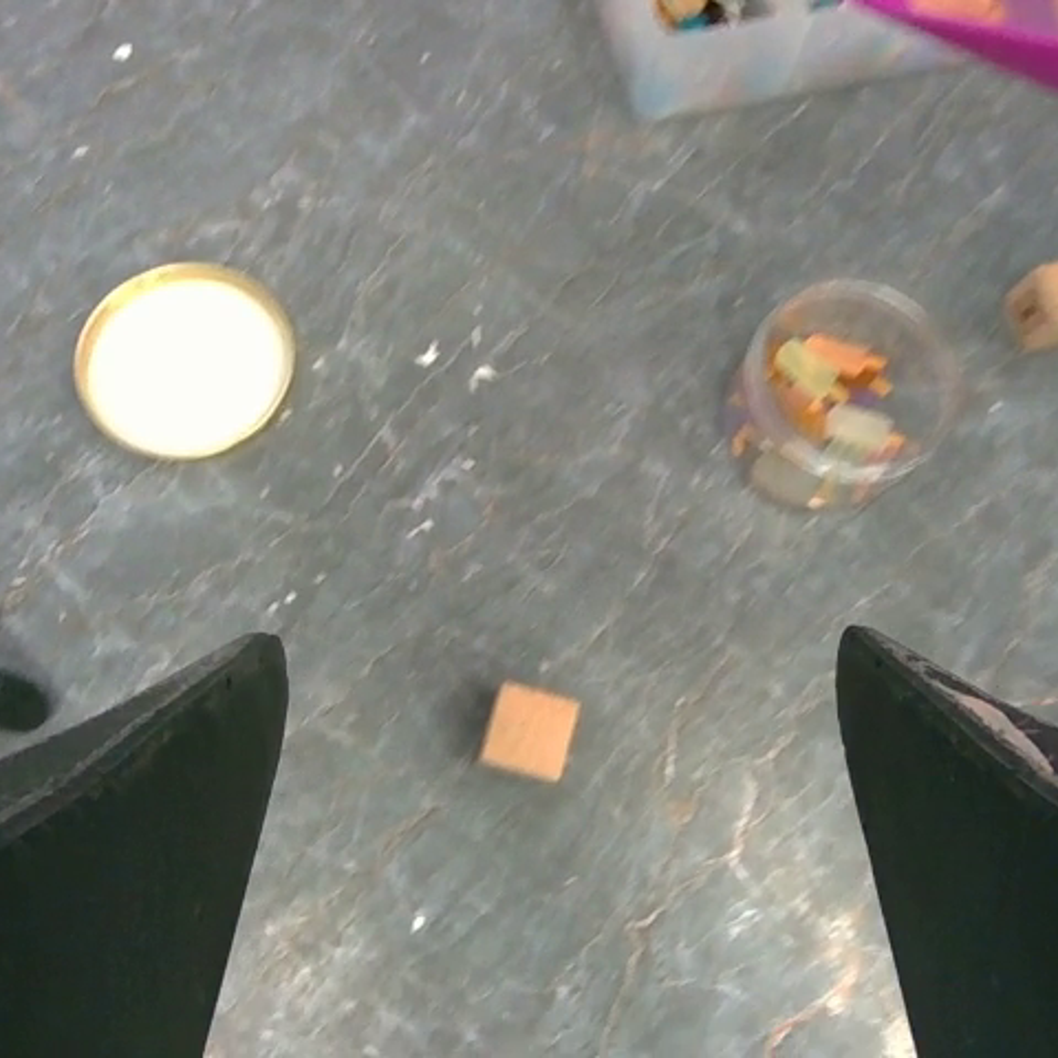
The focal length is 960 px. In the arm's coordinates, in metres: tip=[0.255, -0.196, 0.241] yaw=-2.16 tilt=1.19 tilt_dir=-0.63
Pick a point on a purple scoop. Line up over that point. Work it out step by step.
Purple scoop: pixel (1019, 45)
Spot straight below the gripper: (508, 754)
Gap right in the image ≈ 0.123 m
Gap up in the image ≈ 0.164 m
Image right, in the arm's axes = (cos(yaw), sin(yaw)) = (cos(-2.16), sin(-2.16)) = (-0.556, -0.831)
Image up, in the arm's axes = (-sin(yaw), cos(yaw)) = (0.831, -0.556)
Move = gap right * image right + gap up * image up = 0.123 * (-0.556, -0.831) + 0.164 * (0.831, -0.556) = (0.068, -0.193) m
New position = tip + move = (0.255, -0.196) + (0.068, -0.193) = (0.323, -0.389) m
Distance to move = sqrt(0.068^2 + (-0.193)^2) = 0.205 m
Already lined up (within 0.02 m)? 0.205 >= 0.02, so no
